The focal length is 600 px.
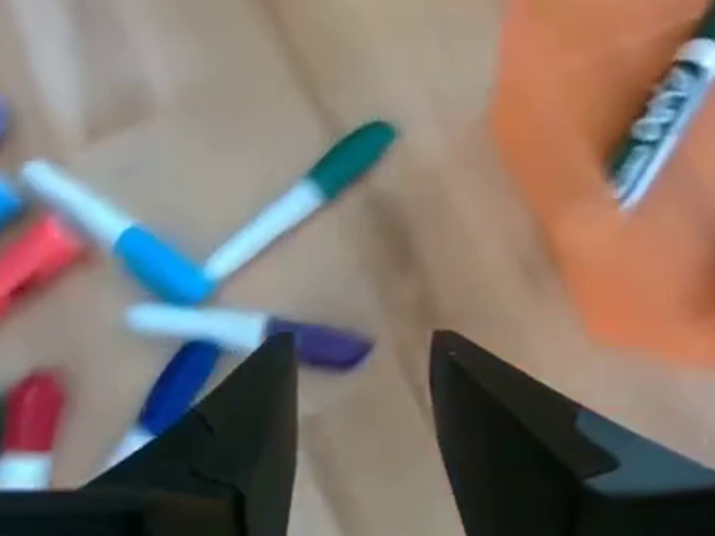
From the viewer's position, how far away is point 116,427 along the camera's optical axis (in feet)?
0.68

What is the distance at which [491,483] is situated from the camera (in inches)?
3.25

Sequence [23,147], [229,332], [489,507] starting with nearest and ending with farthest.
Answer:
1. [489,507]
2. [229,332]
3. [23,147]

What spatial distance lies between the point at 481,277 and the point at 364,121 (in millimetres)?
75

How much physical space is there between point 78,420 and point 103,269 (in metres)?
0.06

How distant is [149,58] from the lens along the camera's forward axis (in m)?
0.24

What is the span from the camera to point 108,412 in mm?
209

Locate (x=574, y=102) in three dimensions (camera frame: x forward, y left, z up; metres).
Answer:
(0.239, -0.084, 0.064)

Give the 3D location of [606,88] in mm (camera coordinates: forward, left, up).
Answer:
(239, -96, 70)

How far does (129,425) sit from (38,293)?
0.199 feet

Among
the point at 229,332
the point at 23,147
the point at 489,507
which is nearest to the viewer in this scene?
the point at 489,507

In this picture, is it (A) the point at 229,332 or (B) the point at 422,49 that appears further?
(B) the point at 422,49

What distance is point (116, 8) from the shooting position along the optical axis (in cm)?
24.3

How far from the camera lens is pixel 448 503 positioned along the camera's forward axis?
208 mm

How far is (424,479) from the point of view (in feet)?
0.69

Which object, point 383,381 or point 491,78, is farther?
point 491,78

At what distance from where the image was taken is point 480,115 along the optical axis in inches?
9.37

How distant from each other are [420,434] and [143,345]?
0.10 m

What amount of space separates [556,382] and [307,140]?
12.8 centimetres

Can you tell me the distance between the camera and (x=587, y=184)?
17.7 centimetres

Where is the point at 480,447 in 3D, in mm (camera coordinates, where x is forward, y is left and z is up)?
(85, -17, -25)

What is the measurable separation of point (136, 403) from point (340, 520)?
0.08m
